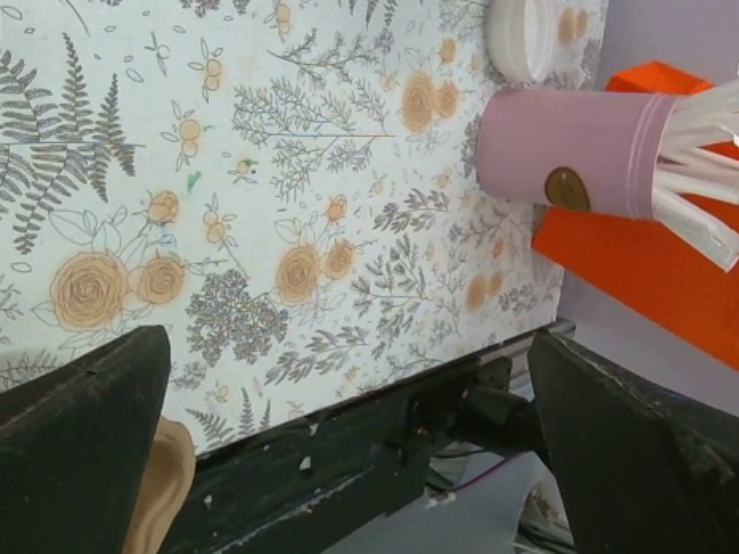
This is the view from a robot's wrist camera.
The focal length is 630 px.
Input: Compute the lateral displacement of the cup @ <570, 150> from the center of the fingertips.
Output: 0.177 m to the right
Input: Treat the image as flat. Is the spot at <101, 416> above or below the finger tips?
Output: Below
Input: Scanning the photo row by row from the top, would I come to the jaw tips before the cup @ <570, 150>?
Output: No
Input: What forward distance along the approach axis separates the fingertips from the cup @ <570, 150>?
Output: Approx. 0.324 m
